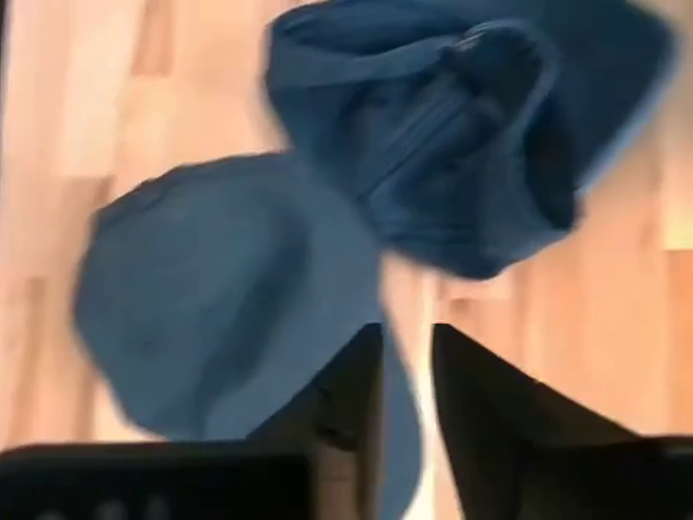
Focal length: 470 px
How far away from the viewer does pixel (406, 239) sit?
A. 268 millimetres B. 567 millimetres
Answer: A
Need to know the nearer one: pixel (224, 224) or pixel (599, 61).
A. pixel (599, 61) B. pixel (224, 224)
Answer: B
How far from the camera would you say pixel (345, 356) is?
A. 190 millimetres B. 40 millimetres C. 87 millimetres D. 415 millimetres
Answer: C
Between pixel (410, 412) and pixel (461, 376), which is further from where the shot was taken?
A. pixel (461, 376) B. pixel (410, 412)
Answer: B
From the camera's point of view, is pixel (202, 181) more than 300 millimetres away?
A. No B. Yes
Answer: A
